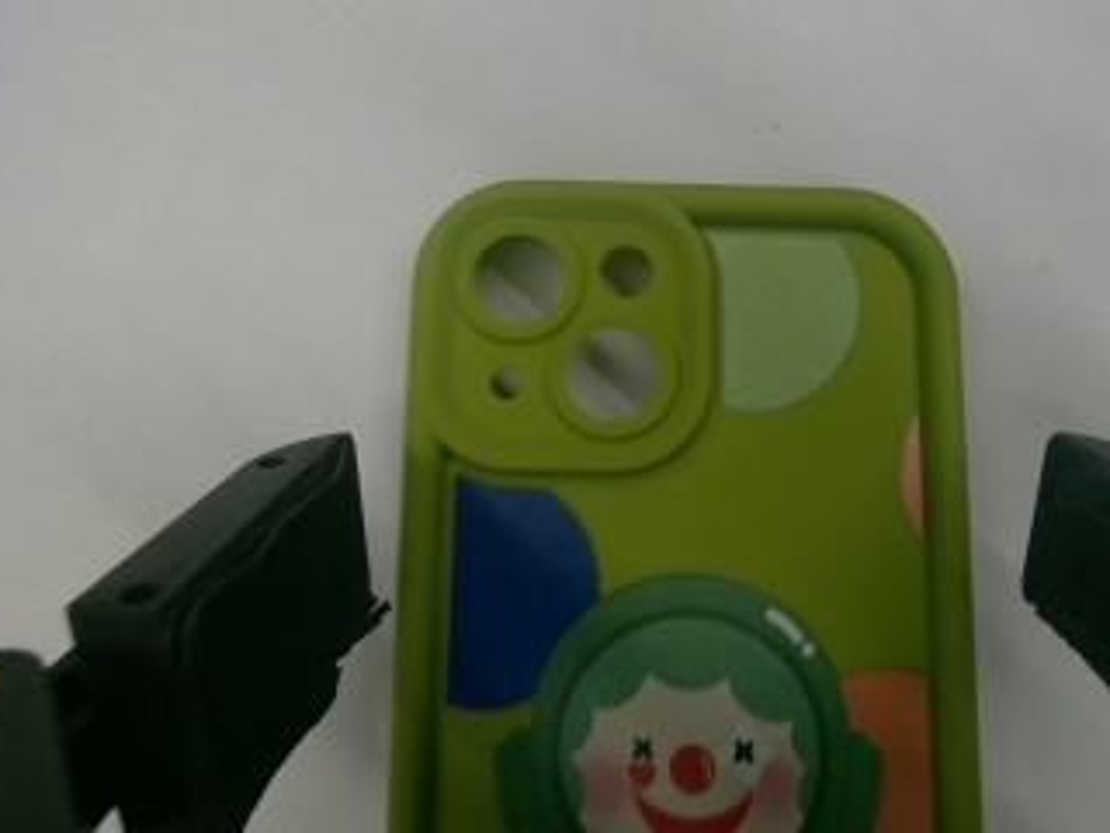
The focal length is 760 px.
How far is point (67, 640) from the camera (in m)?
0.108
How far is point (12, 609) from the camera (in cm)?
11.0
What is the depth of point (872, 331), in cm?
10.6
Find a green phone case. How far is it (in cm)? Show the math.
Position in the image: (709, 505)
Opposite edges: (404, 506), (966, 506)
Size in pixels = 966 − 404 = 562 px
Real size ≈ 7.7 cm
Depth = focal length × real size ÷ size in pixels = 760 × 7.7 ÷ 562 = 10.4 cm
